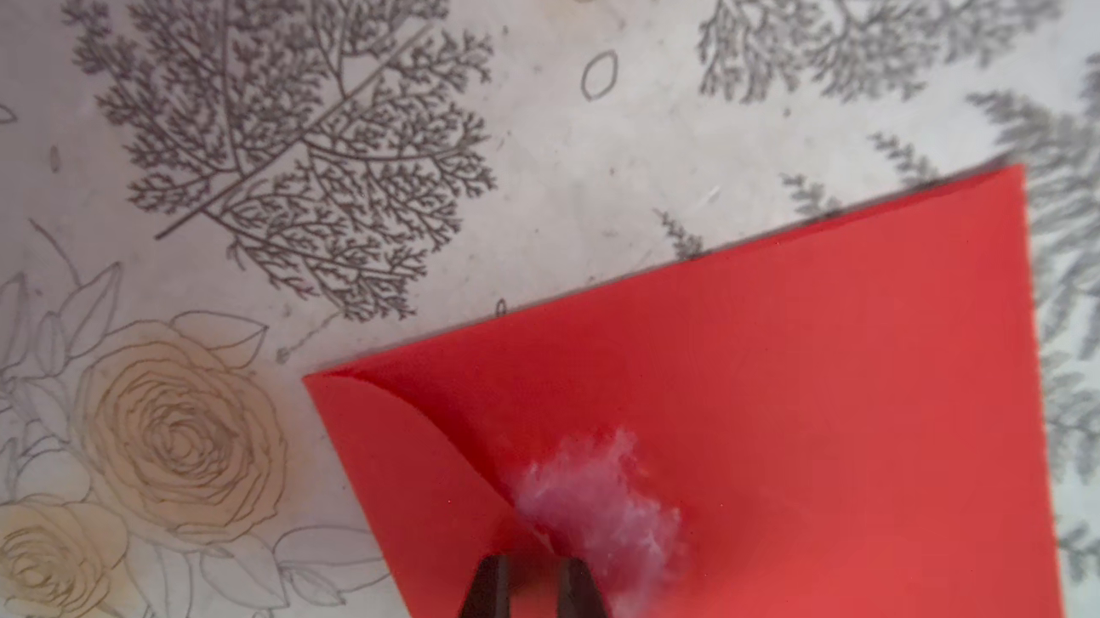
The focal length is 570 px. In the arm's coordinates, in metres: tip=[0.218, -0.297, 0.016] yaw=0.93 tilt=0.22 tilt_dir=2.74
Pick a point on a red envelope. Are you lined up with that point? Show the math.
Red envelope: pixel (768, 433)
Going straight down, the gripper lands at: (549, 561)
Error right in the picture ≈ 0.034 m
Error up in the picture ≈ 0.024 m
Picture right, in the arm's axes = (cos(yaw), sin(yaw)) = (cos(0.93), sin(0.93)) = (0.598, 0.802)
Picture up, in the arm's axes = (-sin(yaw), cos(yaw)) = (-0.802, 0.598)
Move = error right × picture right + error up × picture up = 0.034 × (0.598, 0.802) + 0.024 × (-0.802, 0.598) = (0.001, 0.042) m
Goal = tip + move = (0.218, -0.297) + (0.001, 0.042) = (0.219, -0.255) m
Distance to move = √(0.001² + 0.042²) = 0.042 m
Lined up (within 0.02 m)? 0.042 ≥ 0.02, so no
